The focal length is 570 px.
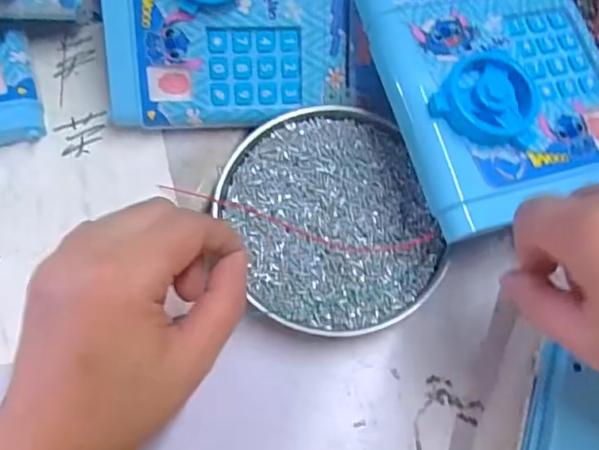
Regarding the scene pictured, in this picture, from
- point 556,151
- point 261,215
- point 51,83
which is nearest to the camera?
point 556,151

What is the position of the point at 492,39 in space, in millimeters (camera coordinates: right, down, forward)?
(106, -102, 309)

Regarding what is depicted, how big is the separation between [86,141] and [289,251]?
14.9 cm

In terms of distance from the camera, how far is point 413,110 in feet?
0.960

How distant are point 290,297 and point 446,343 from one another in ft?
0.310

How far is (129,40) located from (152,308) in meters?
0.178

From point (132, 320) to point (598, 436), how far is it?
21.2 centimetres

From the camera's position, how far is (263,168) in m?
0.337

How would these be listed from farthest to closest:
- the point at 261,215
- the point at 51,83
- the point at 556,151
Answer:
1. the point at 51,83
2. the point at 261,215
3. the point at 556,151

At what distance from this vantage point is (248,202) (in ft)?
1.086

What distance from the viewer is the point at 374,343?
32.4 centimetres

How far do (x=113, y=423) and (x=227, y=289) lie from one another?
0.071m

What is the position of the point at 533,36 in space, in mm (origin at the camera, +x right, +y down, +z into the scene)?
(133, -107, 321)

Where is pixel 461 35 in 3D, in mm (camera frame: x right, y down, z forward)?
(88, -103, 307)

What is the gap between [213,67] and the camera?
0.336m

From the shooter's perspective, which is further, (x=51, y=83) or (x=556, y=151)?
(x=51, y=83)

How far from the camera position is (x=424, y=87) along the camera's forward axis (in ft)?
0.963

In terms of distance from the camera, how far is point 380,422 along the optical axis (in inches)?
12.25

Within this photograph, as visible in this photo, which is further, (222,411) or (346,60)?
(346,60)

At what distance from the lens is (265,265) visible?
1.053ft

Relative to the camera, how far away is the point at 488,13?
315 millimetres

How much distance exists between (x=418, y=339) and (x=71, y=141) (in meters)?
0.245
